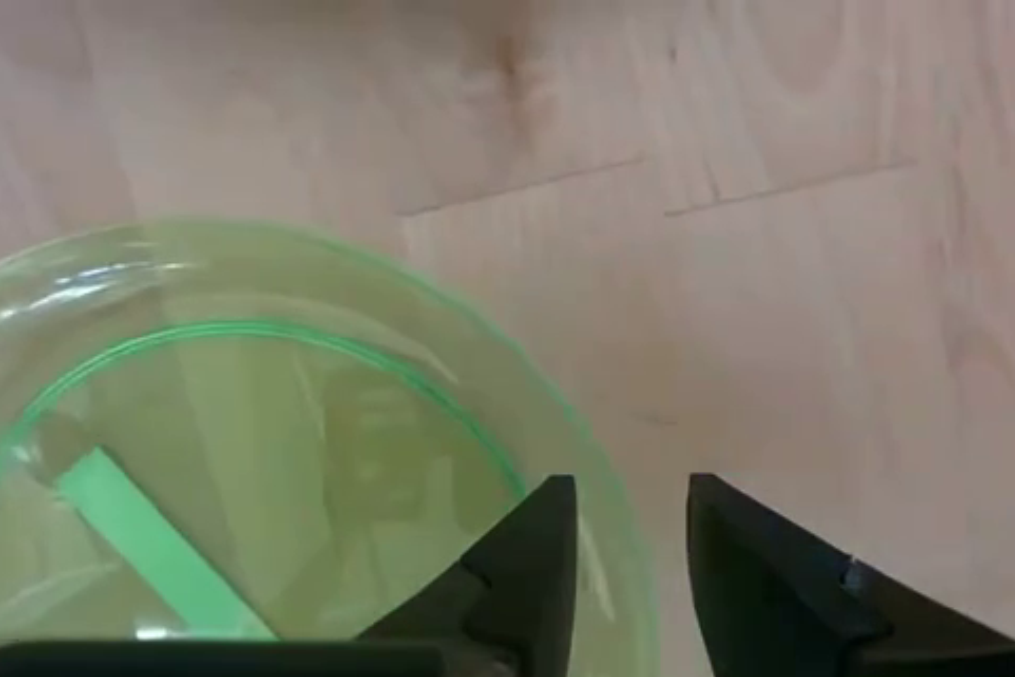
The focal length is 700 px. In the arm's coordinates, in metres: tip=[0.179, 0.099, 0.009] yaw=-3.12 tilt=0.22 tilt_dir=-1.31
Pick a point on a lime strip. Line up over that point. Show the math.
Lime strip: pixel (106, 496)
Going straight down, the gripper lands at: (622, 468)
Error right in the picture ~ -0.095 m
Error up in the picture ~ -0.005 m
Picture right, in the arm's axes = (cos(yaw), sin(yaw)) = (cos(-3.12), sin(-3.12)) = (-1.000, -0.022)
Picture up, in the arm's axes = (-sin(yaw), cos(yaw)) = (0.022, -1.000)
Move = error right * picture right + error up * picture up = -0.095 * (-1.000, -0.022) + (-0.005) * (0.022, -1.000) = (0.095, 0.007) m
Target = tip + move = (0.179, 0.099) + (0.095, 0.007) = (0.274, 0.106) m
Length of the move = sqrt(0.095**2 + 0.007**2) = 0.095 m
Lined up before moving (within 0.02 m)? 0.095 >= 0.02, so no
